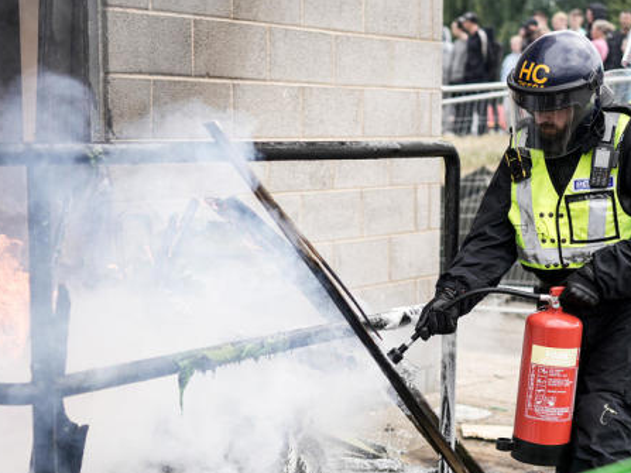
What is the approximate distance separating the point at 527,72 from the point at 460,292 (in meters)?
0.82

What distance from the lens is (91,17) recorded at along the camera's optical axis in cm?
457

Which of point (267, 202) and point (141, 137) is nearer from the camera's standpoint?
point (267, 202)

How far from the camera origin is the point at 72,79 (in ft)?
15.1

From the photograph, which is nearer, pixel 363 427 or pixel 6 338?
pixel 6 338

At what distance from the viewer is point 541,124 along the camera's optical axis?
382 cm

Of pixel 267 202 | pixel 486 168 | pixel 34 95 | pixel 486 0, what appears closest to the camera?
pixel 267 202

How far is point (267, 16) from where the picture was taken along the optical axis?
5.38 metres

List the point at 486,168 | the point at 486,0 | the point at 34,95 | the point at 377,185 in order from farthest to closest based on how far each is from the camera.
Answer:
the point at 486,0 → the point at 486,168 → the point at 377,185 → the point at 34,95

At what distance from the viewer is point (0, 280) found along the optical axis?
416 cm

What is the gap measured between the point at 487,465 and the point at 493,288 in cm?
156

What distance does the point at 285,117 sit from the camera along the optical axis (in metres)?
5.51

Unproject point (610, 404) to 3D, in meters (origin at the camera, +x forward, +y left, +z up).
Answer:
(3.74, -1.05, -0.60)

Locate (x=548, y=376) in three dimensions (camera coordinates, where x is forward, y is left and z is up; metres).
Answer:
(3.59, -0.79, -0.48)

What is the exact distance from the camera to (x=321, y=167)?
5.70 m

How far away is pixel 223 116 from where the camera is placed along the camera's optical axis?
203 inches

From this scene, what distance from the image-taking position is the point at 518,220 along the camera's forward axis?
4024mm

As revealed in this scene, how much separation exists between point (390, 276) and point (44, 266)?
388cm

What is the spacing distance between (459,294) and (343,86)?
227 cm

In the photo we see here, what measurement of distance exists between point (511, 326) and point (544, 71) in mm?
6198

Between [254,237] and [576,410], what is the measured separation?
136 centimetres

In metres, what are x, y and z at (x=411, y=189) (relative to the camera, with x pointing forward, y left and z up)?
(6.34, -0.57, 0.27)

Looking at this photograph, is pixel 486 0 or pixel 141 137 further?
pixel 486 0
